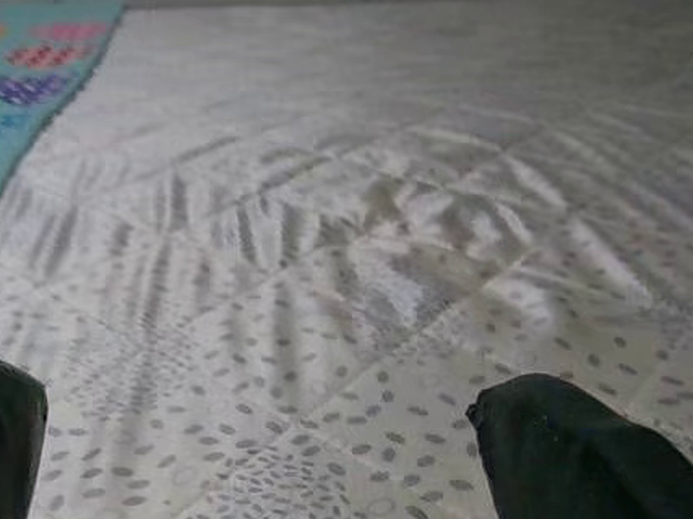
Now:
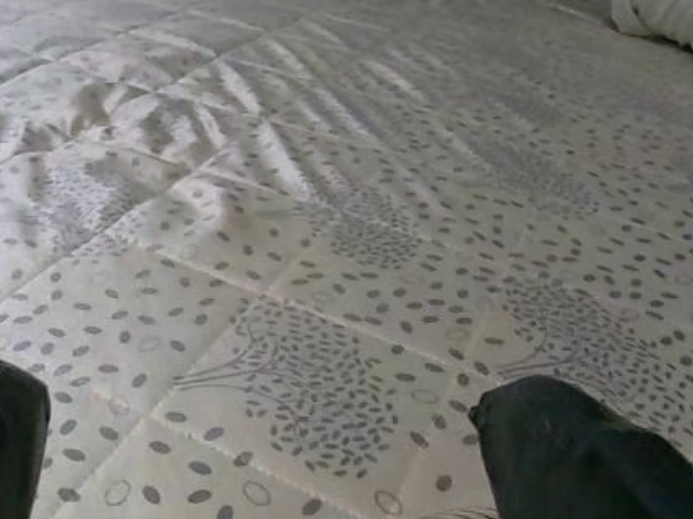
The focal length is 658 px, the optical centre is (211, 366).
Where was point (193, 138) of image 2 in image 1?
[497, 235]
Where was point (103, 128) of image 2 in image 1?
[397, 224]
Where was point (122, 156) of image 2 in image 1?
[427, 252]
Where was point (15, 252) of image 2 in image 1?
[335, 347]
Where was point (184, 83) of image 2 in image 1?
[473, 178]
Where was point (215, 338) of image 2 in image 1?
hidden
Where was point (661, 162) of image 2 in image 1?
out of view
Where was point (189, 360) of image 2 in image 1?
hidden
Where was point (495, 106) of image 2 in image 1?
out of view
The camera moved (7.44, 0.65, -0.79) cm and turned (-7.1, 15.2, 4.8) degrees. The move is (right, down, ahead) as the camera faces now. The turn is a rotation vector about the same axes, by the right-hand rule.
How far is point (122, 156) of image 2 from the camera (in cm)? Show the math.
In image 1: (427, 252)
Lens distortion: small
Without the rotation = (427, 252) rotated by (7.1, -15.2, -4.8) degrees = (235, 163)
Disparity in x = 235 - 122 = 113 px
Pixels from centre = 235 - 211 = 24 px
Depth = (focal length * move right - pixels from centre * move ahead) / disparity = (658 * 7.44 - 24 * (-0.79)) / 113 = (4895.52 - (-18.96)) / 113 = 4914.48 / 113 = 43.5 cm
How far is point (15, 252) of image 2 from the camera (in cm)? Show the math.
In image 1: (335, 347)
Lens distortion: small
Without the rotation = (335, 347) rotated by (7.1, -15.2, -4.8) degrees = (154, 262)
Disparity in x = 154 - 15 = 139 px
Pixels from centre = 154 - 211 = -57 px
Depth = (focal length * move right - pixels from centre * move ahead) / disparity = (658 * 7.44 - (-57) * (-0.79)) / 139 = (4895.52 - 45.03) / 139 = 4850.49 / 139 = 34.9 cm
